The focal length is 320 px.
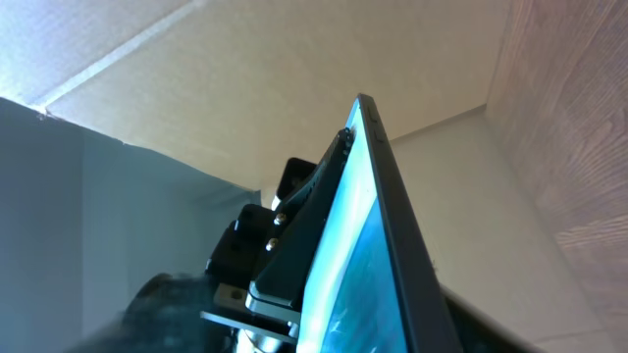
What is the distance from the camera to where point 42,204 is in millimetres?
1967

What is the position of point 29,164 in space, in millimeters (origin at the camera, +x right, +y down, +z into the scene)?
(-1722, -66, 1930)

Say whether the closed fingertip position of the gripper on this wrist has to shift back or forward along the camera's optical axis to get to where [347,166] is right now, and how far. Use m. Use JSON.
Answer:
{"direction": "forward", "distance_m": 0.036}

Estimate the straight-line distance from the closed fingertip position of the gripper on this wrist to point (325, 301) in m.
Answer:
0.02

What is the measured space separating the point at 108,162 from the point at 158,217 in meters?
0.55

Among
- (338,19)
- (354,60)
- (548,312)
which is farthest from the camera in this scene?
(548,312)

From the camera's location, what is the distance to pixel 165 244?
2.35 m

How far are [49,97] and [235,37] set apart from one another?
30.1 centimetres

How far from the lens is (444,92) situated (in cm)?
76.3

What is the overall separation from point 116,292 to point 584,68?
258.2 cm

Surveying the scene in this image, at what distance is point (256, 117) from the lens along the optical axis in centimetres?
67.5

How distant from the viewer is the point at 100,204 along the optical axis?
2.26 meters

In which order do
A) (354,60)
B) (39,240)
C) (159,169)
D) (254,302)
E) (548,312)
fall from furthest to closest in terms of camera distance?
(159,169)
(39,240)
(548,312)
(354,60)
(254,302)

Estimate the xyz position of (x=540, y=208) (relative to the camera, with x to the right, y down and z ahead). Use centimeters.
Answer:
(59.9, 8.7, 82.6)

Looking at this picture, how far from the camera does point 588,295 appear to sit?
750 mm

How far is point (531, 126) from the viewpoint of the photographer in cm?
67.7

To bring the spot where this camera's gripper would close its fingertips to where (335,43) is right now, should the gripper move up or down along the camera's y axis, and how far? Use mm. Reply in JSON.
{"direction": "up", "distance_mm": 256}

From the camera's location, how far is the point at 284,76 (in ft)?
1.90

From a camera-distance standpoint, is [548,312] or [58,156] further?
[58,156]

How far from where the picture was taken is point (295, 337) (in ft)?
0.50

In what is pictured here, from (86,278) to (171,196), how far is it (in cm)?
75.7

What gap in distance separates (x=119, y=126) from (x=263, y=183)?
1.554 ft

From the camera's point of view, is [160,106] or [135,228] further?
[135,228]

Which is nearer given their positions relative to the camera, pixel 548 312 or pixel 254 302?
pixel 254 302

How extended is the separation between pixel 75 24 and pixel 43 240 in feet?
7.01

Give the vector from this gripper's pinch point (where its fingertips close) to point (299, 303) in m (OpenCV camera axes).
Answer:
(-0.005, 0.024, 0.052)

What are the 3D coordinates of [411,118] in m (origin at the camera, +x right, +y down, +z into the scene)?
(0.266, -0.151, 0.841)
